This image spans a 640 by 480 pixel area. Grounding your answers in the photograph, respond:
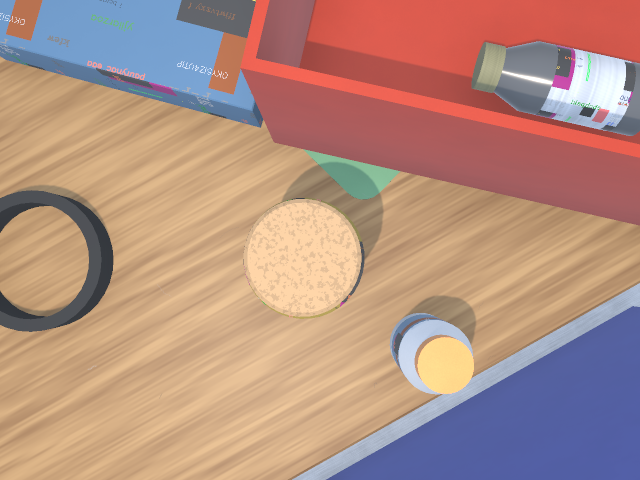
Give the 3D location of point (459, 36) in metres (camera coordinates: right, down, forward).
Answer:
(0.096, -0.139, 0.447)

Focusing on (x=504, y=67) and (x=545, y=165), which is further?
(x=504, y=67)

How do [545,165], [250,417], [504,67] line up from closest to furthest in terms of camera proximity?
1. [545,165]
2. [504,67]
3. [250,417]

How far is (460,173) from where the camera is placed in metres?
0.41

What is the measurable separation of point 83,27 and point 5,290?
0.19 metres

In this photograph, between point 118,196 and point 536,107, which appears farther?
point 118,196

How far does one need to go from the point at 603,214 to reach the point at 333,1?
0.761ft

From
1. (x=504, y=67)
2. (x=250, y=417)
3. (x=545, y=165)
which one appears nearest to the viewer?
(x=545, y=165)

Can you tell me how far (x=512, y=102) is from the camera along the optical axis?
42.0 cm

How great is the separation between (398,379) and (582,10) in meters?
0.28

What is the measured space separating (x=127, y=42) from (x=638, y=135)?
34.1cm

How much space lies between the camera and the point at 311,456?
0.44 metres

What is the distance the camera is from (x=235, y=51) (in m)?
0.40

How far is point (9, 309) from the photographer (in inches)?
17.20

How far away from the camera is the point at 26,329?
42.4 centimetres

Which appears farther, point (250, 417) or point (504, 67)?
point (250, 417)

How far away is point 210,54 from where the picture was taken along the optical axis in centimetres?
40.1

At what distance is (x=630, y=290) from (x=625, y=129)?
33.42 inches

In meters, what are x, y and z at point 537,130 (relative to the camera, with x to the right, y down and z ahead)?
(0.092, -0.046, 0.277)

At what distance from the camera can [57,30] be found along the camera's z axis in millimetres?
403

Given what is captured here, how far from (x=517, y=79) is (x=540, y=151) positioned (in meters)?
0.12

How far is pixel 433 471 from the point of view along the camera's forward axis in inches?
36.66

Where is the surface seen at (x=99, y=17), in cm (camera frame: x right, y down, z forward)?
(-13.6, -13.7, 40.3)
